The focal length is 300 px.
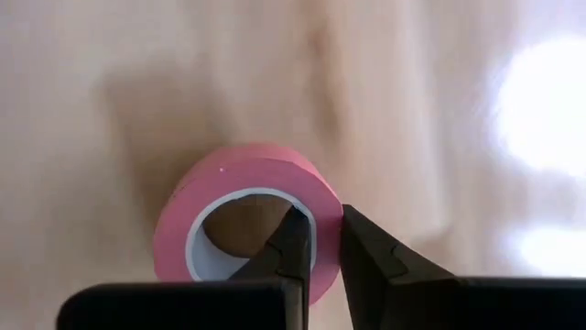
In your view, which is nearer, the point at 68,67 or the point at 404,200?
the point at 68,67

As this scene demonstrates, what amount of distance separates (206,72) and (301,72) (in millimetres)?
38

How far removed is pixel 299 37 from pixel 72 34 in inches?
3.21

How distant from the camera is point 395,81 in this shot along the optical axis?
137 mm

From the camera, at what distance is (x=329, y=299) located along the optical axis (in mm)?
141

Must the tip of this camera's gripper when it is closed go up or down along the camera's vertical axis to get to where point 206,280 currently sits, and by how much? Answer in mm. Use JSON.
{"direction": "down", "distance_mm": 20}

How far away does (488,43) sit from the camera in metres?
0.15

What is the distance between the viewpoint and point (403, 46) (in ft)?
0.45

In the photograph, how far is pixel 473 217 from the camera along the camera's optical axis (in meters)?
0.16

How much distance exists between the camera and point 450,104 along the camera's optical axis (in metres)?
0.15

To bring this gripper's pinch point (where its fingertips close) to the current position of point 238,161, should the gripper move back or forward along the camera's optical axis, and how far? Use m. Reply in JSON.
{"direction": "back", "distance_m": 0.024}

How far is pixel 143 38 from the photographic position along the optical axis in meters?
0.11

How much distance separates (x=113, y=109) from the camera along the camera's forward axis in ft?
0.35

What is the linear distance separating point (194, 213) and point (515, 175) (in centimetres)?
17.1

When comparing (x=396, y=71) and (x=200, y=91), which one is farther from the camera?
(x=396, y=71)

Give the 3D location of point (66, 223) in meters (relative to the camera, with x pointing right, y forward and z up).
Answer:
(-0.086, 0.108, -0.021)

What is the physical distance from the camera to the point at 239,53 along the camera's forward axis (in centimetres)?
11.7

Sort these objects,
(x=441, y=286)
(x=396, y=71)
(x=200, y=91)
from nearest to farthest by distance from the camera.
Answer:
(x=441, y=286)
(x=200, y=91)
(x=396, y=71)

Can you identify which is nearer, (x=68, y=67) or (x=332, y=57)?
(x=68, y=67)

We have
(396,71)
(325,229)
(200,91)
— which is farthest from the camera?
(396,71)

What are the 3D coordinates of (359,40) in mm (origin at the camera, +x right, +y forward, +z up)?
(26, 130, 55)

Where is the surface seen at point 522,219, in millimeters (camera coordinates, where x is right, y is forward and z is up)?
(128, 170, -31)

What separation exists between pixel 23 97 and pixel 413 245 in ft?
0.57

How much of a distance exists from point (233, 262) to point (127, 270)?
0.04 meters

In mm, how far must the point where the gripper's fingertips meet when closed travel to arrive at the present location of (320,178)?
22

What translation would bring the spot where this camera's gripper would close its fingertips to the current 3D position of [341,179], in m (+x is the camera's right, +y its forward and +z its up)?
(0.008, 0.027, 0.012)

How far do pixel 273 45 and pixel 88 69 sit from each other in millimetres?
68
